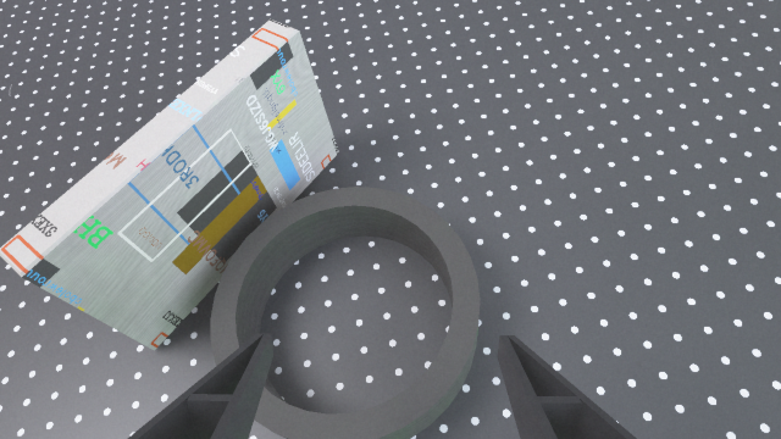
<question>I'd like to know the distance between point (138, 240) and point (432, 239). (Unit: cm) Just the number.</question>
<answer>10</answer>
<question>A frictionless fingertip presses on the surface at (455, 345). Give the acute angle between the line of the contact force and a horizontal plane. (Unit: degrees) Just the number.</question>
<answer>90</answer>
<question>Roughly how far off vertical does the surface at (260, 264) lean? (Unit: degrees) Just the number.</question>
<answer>1</answer>
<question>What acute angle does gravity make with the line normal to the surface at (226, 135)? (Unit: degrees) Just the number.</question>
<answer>90</answer>
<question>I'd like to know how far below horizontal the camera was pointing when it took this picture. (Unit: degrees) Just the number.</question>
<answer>58</answer>
